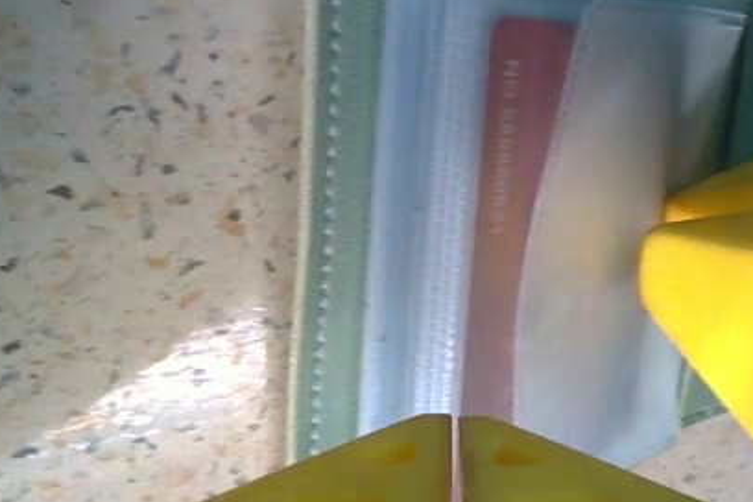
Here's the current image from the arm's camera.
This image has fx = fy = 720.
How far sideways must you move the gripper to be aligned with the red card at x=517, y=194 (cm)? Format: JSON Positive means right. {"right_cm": 1.0}
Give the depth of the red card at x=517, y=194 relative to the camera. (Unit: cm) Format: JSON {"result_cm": 11.9}
